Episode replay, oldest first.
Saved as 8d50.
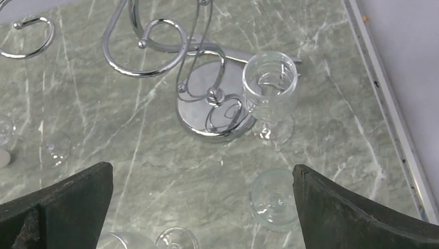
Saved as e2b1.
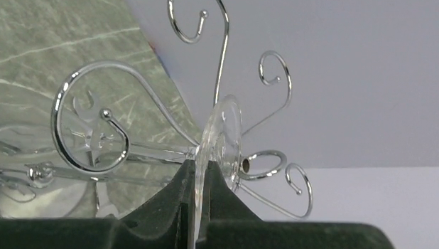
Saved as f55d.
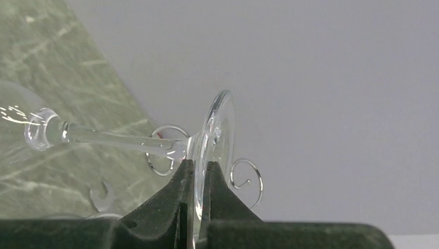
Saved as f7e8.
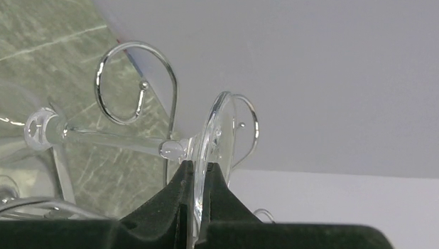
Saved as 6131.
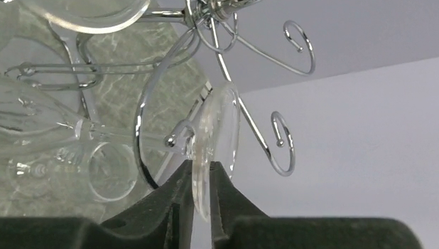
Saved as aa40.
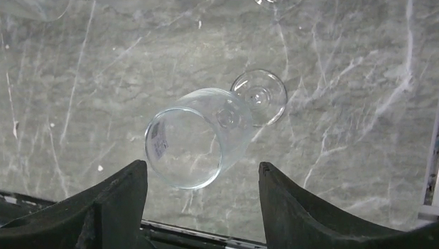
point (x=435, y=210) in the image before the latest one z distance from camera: 33 cm
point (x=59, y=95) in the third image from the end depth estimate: 47 cm
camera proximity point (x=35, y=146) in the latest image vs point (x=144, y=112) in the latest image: Point (x=144, y=112) in the latest image
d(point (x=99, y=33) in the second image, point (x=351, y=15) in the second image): 40 cm
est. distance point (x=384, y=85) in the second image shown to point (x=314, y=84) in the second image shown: 10 cm
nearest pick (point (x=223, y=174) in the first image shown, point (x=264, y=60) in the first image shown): Point (x=264, y=60) in the first image shown
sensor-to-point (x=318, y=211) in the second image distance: 53 cm
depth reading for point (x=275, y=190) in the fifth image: 46 cm
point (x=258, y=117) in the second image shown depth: 62 cm
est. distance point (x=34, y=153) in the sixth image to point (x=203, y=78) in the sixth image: 33 cm
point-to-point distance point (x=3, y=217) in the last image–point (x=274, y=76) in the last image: 56 cm
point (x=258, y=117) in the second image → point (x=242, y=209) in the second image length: 53 cm
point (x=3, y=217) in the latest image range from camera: 56 cm
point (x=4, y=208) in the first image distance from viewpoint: 9 cm
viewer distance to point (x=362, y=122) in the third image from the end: 47 cm
